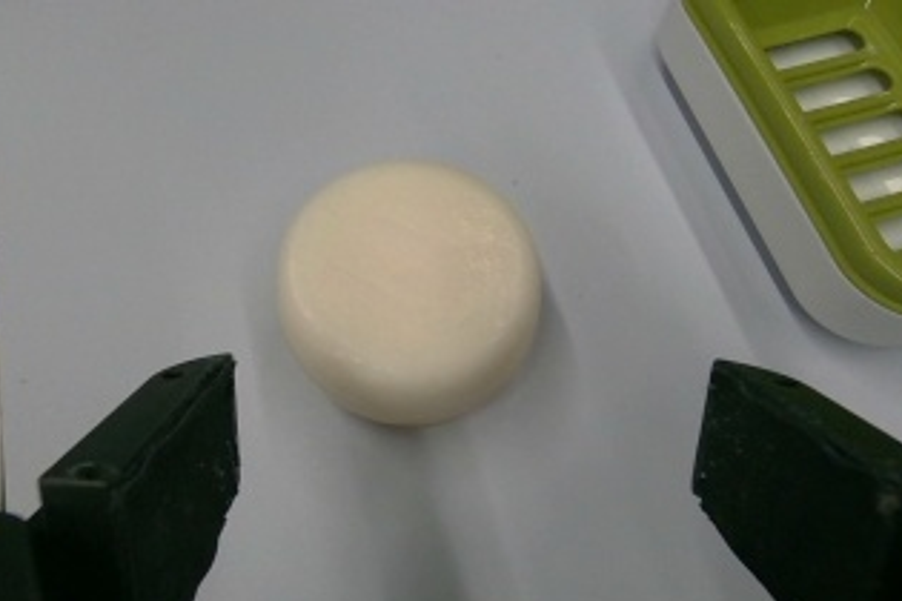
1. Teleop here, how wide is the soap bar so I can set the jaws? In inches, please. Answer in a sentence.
It measures about 2.4 in.
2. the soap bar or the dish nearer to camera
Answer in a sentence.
The soap bar is closer to the camera.
